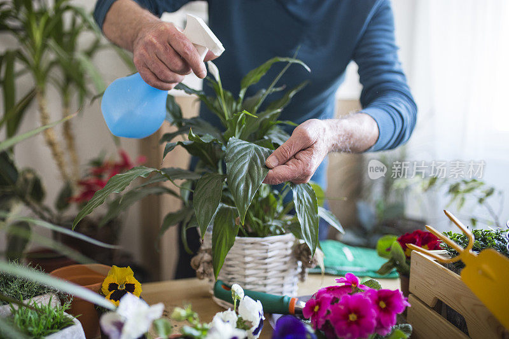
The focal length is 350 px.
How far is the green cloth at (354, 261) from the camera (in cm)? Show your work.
Endpoints: (324, 266), (397, 272)
True size ≈ 19.7 cm
Apparent size = √((397 − 324)² + (272 − 266)²) = 73 px
Distance = focal length × true size / apparent size = 350 × 19.7 / 73 = 94.5 cm
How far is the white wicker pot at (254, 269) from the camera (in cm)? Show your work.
Endpoints: (220, 271), (300, 271)
True size ≈ 15.1 cm
Apparent size = 300 − 220 = 80 px
Distance = focal length × true size / apparent size = 350 × 15.1 / 80 = 66.1 cm
